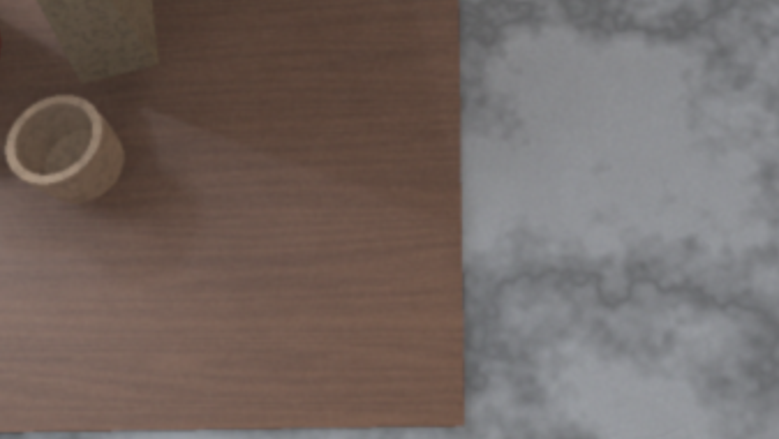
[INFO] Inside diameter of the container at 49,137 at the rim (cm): 2.6
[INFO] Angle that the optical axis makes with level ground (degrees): 67
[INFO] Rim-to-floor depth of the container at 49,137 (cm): 1.7
